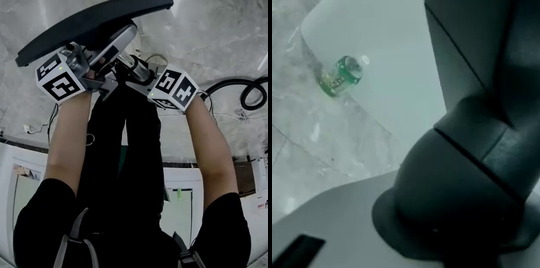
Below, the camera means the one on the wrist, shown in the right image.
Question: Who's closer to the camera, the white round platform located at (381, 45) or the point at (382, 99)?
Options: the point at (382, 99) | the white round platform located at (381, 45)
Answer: the white round platform located at (381, 45)

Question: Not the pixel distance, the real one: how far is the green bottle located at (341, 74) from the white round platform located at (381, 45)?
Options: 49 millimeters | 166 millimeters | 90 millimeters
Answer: 166 millimeters

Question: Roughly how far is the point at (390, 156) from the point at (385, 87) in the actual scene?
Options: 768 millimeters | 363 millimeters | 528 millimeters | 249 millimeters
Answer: 363 millimeters

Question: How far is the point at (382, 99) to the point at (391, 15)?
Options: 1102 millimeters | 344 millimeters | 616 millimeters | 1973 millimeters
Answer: 344 millimeters

